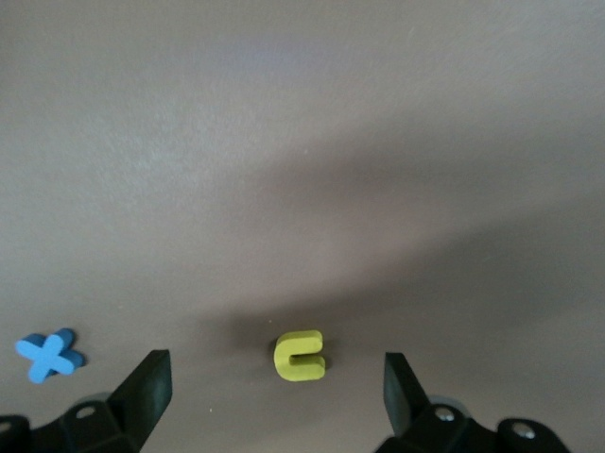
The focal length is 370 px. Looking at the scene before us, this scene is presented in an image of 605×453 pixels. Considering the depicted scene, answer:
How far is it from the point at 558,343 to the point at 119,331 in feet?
0.729

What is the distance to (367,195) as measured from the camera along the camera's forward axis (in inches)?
6.72

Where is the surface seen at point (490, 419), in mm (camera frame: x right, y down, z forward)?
(97, 101, 190)

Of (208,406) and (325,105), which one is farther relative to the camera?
(208,406)

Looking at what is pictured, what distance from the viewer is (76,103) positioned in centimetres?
16.7

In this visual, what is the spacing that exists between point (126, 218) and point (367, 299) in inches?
4.86

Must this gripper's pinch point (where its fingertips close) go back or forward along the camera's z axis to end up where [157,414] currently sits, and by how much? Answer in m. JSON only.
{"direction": "back", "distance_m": 0.028}

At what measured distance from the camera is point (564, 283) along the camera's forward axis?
17.6 centimetres

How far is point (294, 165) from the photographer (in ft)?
0.555

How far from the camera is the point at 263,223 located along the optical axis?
17.4 centimetres

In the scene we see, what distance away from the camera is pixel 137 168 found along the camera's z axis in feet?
0.562

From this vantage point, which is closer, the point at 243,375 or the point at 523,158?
the point at 523,158

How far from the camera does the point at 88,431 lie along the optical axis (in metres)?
0.098

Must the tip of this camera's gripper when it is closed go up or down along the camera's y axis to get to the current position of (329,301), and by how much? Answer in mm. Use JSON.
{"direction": "up", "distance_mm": 23}

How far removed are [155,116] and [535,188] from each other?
7.01 inches

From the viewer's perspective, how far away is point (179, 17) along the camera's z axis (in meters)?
0.159

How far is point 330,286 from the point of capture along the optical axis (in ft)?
0.588

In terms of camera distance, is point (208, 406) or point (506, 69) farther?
point (208, 406)

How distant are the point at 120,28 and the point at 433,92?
0.142 m

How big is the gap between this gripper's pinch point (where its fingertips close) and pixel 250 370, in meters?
0.033

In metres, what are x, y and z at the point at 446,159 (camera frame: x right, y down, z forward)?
(0.065, -0.031, 0.167)

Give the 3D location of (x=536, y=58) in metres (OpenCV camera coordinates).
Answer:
(0.101, -0.074, 0.158)

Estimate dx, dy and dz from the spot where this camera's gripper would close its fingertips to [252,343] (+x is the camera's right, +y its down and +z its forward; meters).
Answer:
(-0.016, -0.001, 0.022)

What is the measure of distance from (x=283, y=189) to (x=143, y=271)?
3.18 inches

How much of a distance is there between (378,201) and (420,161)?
0.085 feet
